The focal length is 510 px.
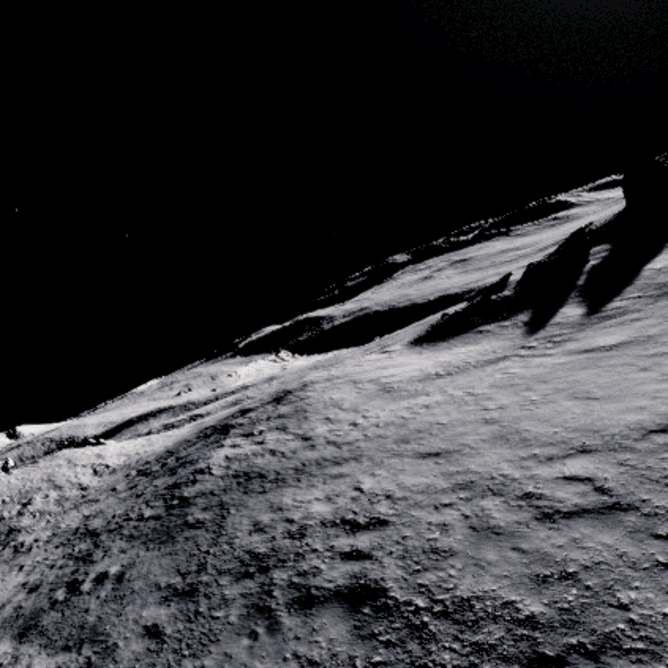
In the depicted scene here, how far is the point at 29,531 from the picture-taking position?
73.6ft

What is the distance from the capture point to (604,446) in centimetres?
1024

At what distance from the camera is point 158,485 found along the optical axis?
63.6 ft

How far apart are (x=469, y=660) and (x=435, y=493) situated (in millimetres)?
4447

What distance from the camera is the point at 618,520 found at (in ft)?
25.9

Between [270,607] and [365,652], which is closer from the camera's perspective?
[365,652]

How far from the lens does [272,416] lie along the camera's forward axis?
2224cm

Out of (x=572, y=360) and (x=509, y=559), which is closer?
(x=509, y=559)

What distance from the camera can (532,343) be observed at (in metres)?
21.3

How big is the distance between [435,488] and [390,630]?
4022 millimetres

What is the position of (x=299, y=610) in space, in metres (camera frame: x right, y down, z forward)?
(-0.61, 4.57, 8.26)

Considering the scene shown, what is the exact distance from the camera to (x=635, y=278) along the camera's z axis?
2558 cm

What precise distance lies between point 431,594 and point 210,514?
26.1 ft

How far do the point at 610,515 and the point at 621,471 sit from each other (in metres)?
1.36

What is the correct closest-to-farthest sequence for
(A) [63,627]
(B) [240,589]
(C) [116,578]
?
1. (B) [240,589]
2. (A) [63,627]
3. (C) [116,578]

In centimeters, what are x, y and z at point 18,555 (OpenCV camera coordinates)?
(-1284, 902, 1919)

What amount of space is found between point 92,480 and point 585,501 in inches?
1104

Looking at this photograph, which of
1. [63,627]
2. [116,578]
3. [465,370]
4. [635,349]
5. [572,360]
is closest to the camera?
[63,627]

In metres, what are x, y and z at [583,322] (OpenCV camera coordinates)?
(10.03, -0.38, 21.79)

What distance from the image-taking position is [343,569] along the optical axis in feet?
29.4

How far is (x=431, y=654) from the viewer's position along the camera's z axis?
6.52 m

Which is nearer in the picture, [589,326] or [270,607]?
[270,607]

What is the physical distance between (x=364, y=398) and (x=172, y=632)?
40.3 ft
